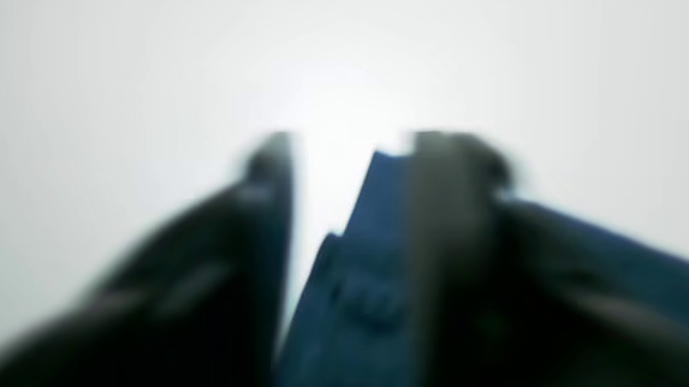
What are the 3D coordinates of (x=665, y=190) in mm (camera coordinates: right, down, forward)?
(113, -1, 227)

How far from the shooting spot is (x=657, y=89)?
24.8 centimetres

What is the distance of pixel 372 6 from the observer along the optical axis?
0.266 m

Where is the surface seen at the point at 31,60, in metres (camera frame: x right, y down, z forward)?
(-0.118, -0.050, 0.251)

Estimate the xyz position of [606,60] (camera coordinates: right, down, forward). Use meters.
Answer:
(0.103, -0.052, 0.255)

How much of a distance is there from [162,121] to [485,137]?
11.7 centimetres

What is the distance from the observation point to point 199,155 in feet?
0.764

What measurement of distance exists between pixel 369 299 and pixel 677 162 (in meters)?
0.126

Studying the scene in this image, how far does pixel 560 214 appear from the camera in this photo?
22.3cm

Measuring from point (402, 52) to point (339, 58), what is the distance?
2.4cm

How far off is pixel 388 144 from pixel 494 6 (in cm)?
8.0

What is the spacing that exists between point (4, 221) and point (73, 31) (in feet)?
0.270

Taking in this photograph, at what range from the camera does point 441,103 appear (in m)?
0.244

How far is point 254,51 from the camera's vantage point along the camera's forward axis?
0.255 metres

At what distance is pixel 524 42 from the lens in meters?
0.258

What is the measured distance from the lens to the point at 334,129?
238 millimetres

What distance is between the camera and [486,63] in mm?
254

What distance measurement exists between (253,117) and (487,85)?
3.50 inches
